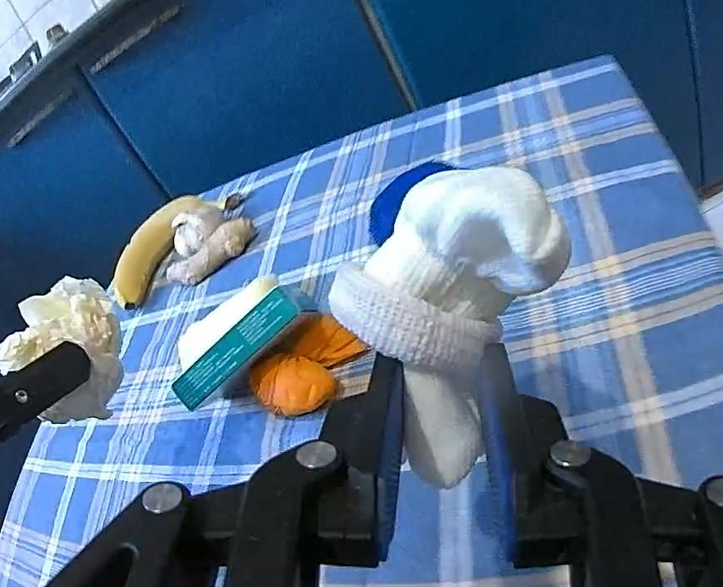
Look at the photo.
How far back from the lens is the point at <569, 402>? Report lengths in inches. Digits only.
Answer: 8.2
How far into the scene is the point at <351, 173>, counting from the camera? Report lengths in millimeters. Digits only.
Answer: 428
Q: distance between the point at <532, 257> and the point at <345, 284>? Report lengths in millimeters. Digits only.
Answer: 44
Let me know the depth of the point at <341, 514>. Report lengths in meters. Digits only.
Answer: 0.076
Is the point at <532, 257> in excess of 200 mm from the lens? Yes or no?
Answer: No.
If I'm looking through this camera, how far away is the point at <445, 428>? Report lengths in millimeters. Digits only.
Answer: 115
